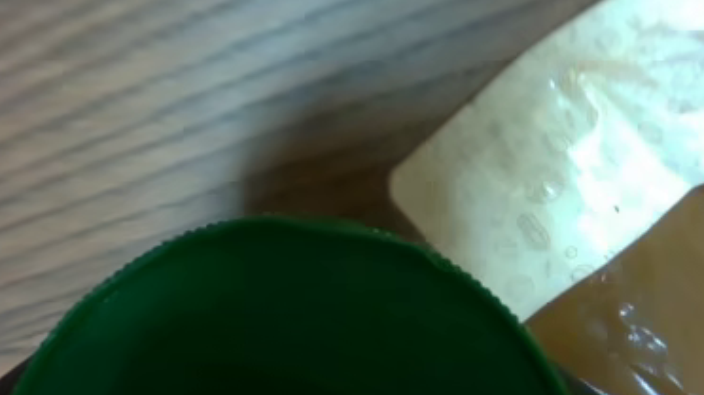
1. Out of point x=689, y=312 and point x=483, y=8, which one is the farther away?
My answer is point x=483, y=8.
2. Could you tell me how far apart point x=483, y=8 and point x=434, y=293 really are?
It comes to 12.1 centimeters.
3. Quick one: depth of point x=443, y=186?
It's 13.9 centimeters away.
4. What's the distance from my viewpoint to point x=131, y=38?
Depth: 16.9 centimeters.
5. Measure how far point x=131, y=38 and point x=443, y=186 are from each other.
~9.9 centimeters
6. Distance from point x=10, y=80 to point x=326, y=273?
It's about 14.8 centimeters.
